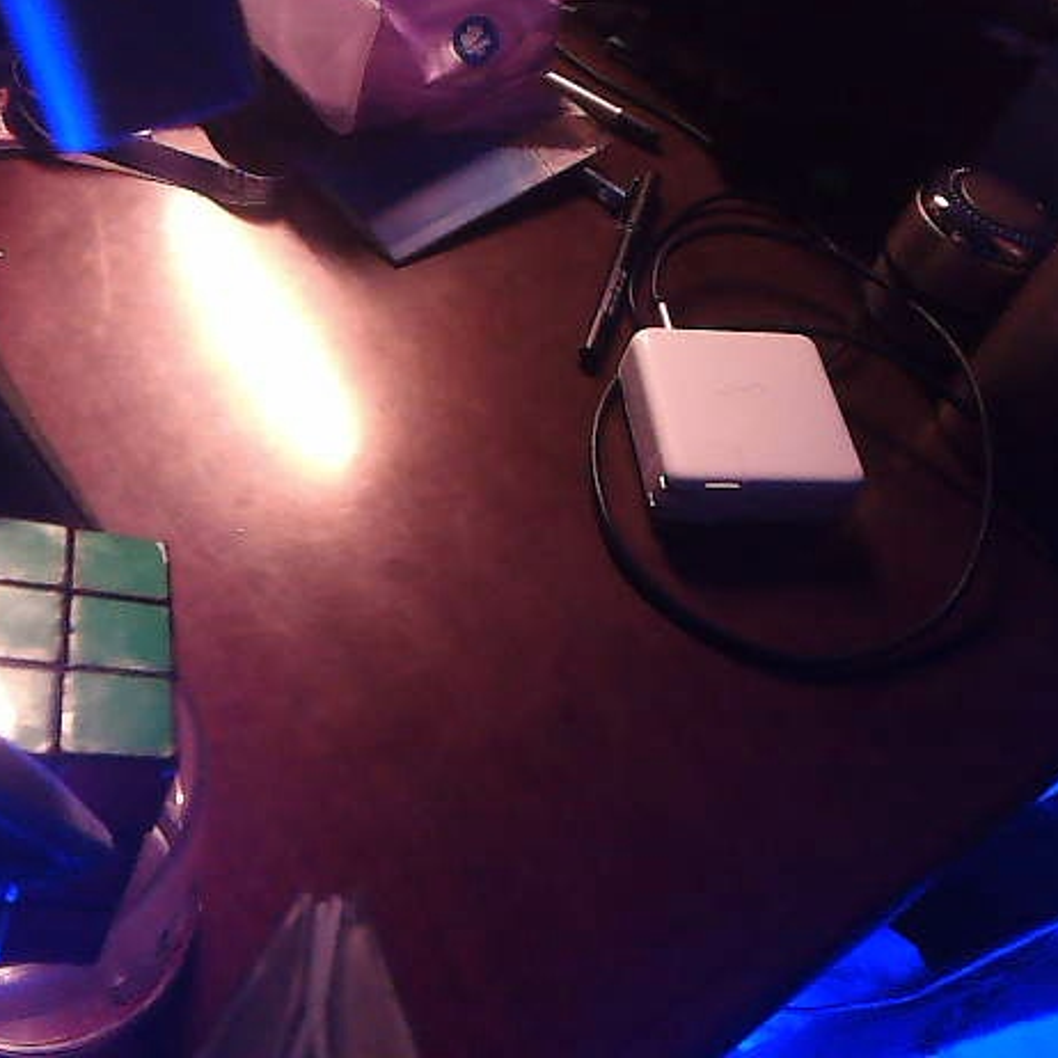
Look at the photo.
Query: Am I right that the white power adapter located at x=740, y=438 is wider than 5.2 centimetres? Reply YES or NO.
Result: YES
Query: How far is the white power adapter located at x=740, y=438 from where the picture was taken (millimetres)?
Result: 396
